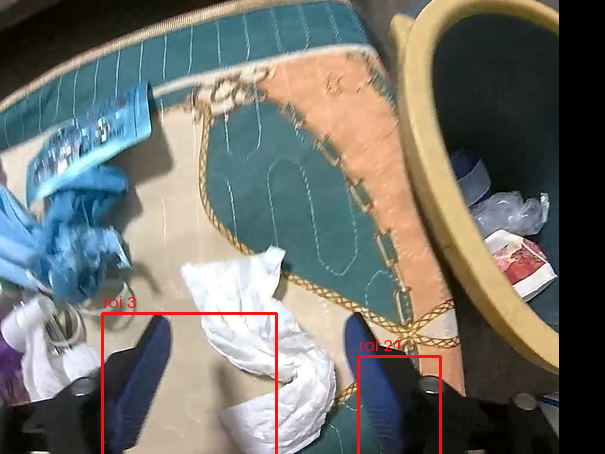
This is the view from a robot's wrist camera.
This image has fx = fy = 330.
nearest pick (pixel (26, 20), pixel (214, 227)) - Pixel (214, 227)
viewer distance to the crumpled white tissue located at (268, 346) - 0.137 m
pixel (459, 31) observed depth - 0.167 m
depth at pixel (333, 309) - 0.150 m
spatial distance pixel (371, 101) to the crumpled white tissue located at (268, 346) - 0.136 m
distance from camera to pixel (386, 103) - 0.169 m
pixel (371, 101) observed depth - 0.170 m
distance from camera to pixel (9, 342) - 0.133 m
